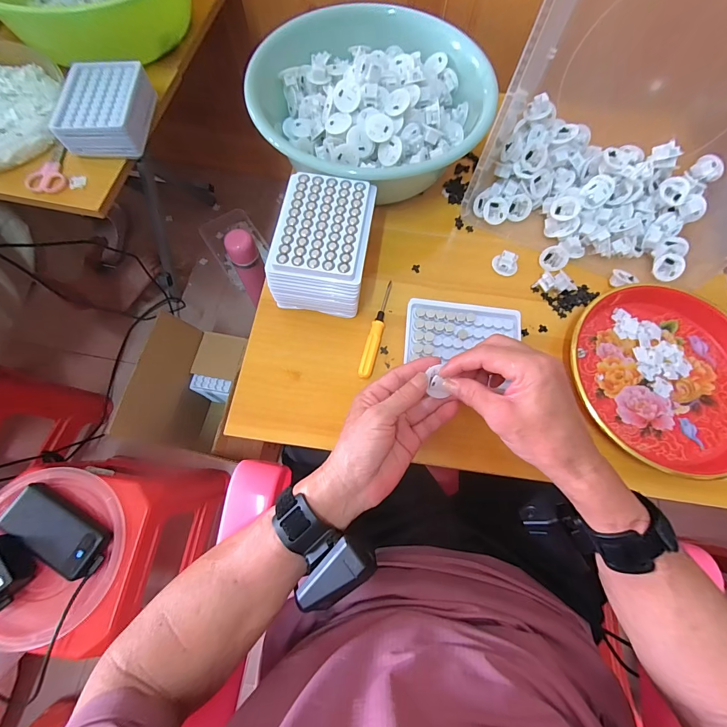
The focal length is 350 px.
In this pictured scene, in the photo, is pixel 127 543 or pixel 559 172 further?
pixel 127 543

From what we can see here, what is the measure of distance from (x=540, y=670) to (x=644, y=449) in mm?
244

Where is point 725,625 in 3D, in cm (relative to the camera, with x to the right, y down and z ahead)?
(26.1, 18.8, 25.1)

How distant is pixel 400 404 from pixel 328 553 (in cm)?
13.7

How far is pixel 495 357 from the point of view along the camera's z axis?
286mm

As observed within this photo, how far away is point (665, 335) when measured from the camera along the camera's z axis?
1.376 feet

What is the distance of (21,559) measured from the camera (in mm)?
481

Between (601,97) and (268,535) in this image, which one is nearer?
(268,535)

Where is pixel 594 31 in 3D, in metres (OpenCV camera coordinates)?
(0.252, -0.363, 0.381)

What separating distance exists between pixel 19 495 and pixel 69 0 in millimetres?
716

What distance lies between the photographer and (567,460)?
0.265 metres

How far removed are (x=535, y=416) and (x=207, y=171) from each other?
39.33 inches

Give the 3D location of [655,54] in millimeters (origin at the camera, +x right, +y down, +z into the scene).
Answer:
(317, -336, 379)

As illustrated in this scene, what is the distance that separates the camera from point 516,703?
254 millimetres

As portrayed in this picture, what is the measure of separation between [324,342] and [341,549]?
0.736ft

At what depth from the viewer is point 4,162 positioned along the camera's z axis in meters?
0.438

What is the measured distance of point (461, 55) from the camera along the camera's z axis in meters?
0.434

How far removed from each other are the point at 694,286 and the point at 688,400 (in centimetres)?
13.6

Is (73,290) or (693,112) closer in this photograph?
(693,112)

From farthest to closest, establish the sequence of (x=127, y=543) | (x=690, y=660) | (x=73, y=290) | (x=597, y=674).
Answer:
1. (x=73, y=290)
2. (x=127, y=543)
3. (x=597, y=674)
4. (x=690, y=660)

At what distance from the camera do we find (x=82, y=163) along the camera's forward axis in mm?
465

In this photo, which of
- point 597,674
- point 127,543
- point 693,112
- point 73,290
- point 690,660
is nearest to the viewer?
point 690,660

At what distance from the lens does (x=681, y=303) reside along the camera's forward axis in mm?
424
